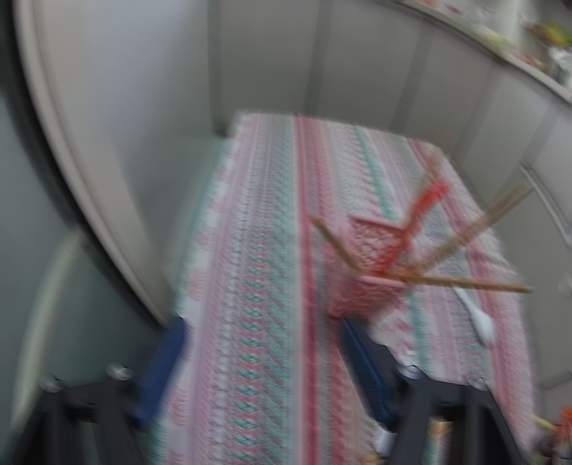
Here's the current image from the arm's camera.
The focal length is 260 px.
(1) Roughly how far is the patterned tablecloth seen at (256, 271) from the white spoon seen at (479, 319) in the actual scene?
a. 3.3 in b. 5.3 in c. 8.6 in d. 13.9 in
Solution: d
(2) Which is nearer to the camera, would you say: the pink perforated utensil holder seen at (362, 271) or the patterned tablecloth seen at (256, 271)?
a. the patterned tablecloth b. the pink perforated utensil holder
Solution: b
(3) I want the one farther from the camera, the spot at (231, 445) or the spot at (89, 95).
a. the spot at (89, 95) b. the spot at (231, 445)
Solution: b
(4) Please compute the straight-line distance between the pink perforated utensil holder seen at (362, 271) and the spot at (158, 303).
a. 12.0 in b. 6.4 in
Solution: a
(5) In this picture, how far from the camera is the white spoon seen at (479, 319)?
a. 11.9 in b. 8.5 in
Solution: a
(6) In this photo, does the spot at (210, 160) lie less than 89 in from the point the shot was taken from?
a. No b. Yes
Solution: b
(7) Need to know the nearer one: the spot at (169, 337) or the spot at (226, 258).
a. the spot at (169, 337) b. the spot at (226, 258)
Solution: a
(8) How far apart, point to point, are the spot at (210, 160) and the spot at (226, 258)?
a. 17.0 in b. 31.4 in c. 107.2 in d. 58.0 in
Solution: b
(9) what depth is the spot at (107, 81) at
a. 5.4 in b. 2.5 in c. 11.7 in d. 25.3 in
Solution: c
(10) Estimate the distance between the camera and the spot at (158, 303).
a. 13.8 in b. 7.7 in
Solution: a
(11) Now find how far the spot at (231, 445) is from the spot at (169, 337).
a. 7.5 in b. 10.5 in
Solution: a
